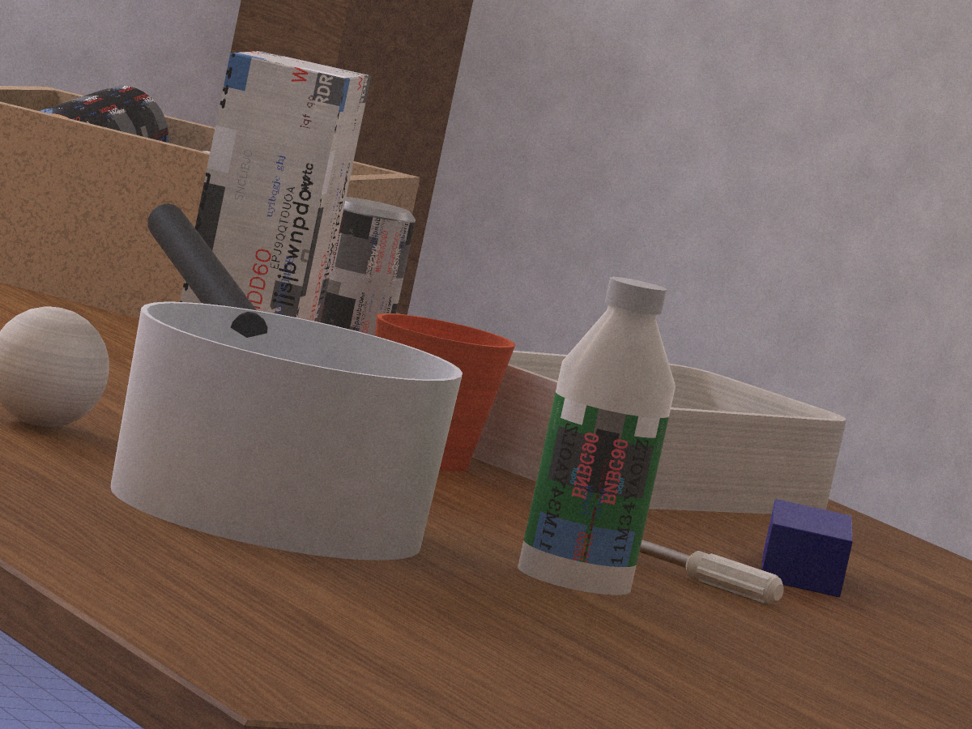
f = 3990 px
Okay, and how long is the bottle?
Probably 0.5ft.
how wide the bottle is?
It measures about 0.2ft.
